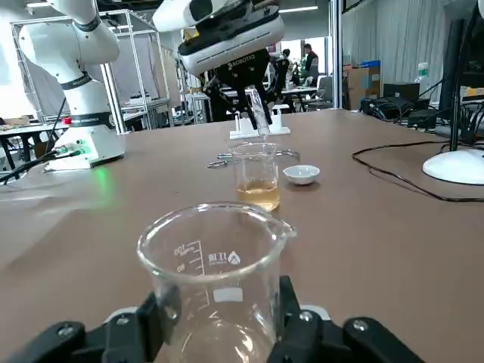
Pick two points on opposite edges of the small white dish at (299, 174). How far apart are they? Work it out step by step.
Physical size: about 5.9 cm
Edge pixels: (285, 175), (318, 175)
Size in pixels = 318 - 285 = 33 px
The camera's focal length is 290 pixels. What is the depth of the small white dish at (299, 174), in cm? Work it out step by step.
Distance from the camera = focal length * physical size / size in pixels = 290 * 5.9 / 33 = 51.8 cm
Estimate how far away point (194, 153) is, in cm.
90.4
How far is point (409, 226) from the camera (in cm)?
37.9
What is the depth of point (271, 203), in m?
0.461
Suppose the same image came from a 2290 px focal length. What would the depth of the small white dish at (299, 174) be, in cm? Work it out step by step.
Distance from the camera = focal length * physical size / size in pixels = 2290 * 5.9 / 33 = 409.4 cm
